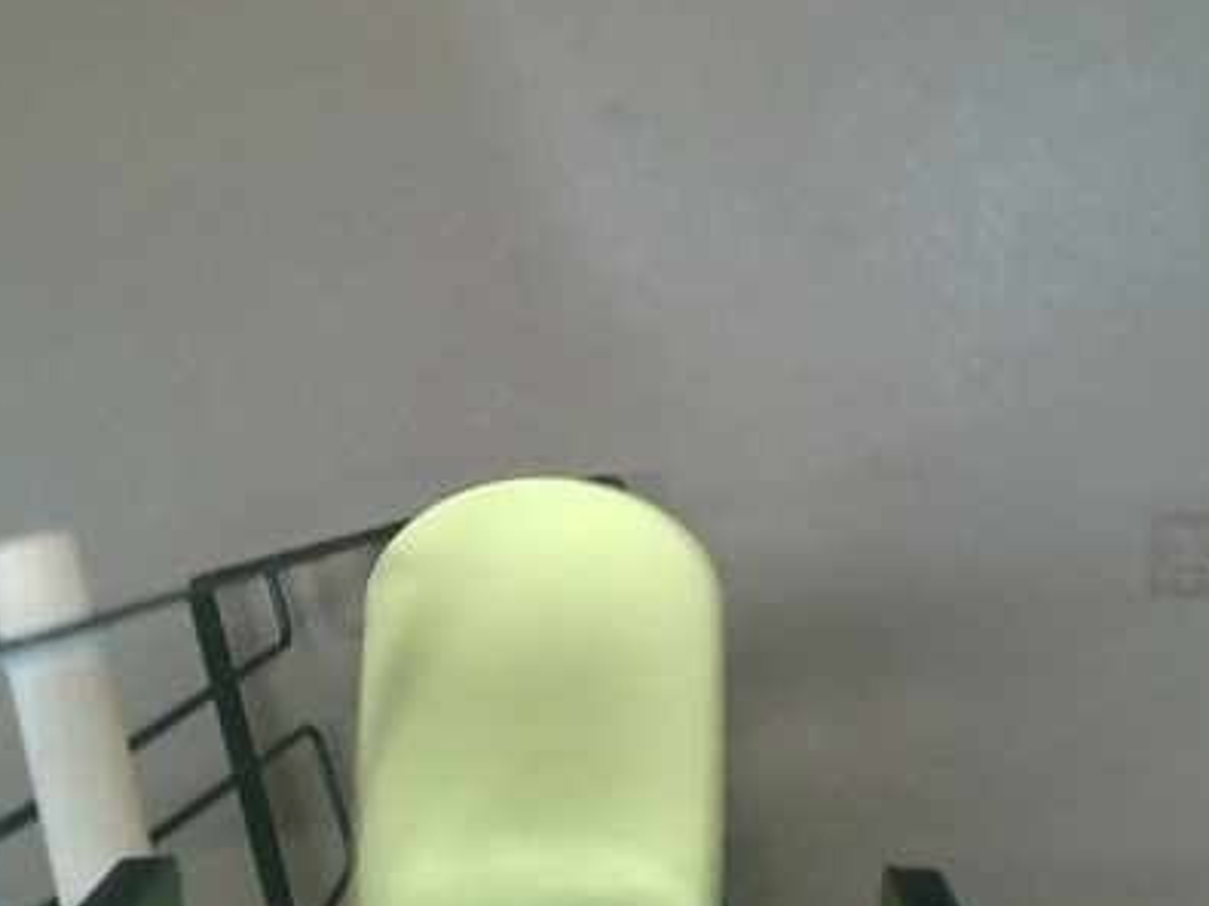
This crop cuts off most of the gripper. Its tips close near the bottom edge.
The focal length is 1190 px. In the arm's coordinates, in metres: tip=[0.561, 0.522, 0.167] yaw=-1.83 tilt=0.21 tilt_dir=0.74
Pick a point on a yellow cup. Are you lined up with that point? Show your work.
Yellow cup: at (543, 766)
Where the gripper would land: (557, 867)
Error right in the image ≈ -0.004 m
Error up in the image ≈ 0.012 m
Image right, in the arm's axes = (cos(yaw), sin(yaw)) = (cos(-1.83), sin(-1.83)) = (-0.256, -0.967)
Image up, in the arm's axes = (-sin(yaw), cos(yaw)) = (0.967, -0.256)
Move = error right × image right + error up × image up = -0.004 × (-0.256, -0.967) + 0.012 × (0.967, -0.256) = (0.013, 0.001) m
Target = tip + move = (0.561, 0.522) + (0.013, 0.001) = (0.574, 0.523) m
Distance to move = √(0.013² + 0.001²) = 0.013 m
Lined up (within 0.02 m)? 0.013 < 0.02, so yes
